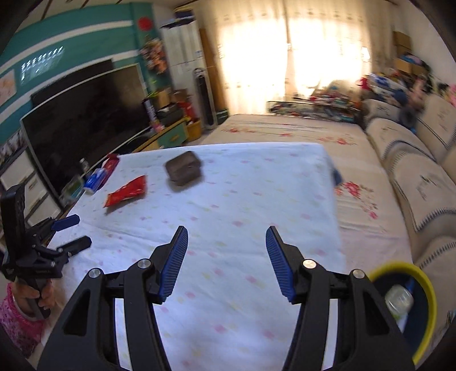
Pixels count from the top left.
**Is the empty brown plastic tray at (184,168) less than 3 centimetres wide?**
no

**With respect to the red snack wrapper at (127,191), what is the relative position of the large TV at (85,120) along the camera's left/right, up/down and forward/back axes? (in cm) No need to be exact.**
112 centimetres to the left; 64 centimetres up; 84 centimetres forward

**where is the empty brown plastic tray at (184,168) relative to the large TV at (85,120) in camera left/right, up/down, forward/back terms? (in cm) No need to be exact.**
125 centimetres to the right; 60 centimetres down; 84 centimetres back

